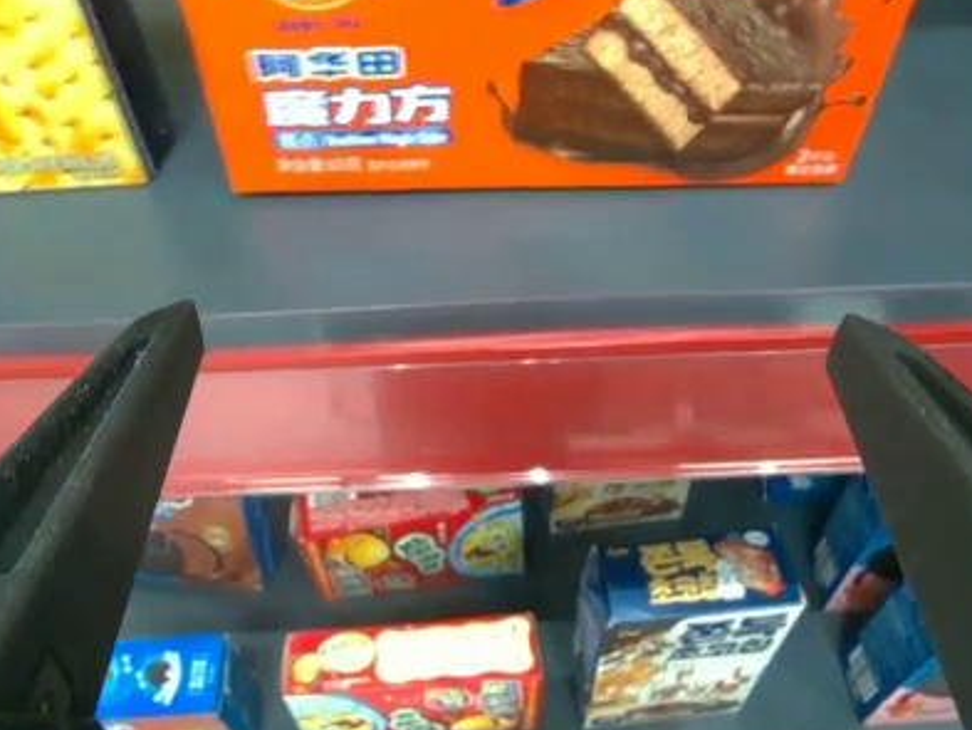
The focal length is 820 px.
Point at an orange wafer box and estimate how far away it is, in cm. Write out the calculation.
Location: (431, 55)
Endpoints: (199, 60), (889, 60)
Size in the image = 889 − 199 = 690 px
Actual size ≈ 17.6 cm
Distance = focal length × actual size / size in the image = 820 × 17.6 / 690 = 20.9 cm
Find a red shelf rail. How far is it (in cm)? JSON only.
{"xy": [639, 402], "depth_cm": 20.2}
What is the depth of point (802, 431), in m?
0.21
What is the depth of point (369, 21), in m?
0.20
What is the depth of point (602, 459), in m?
0.21
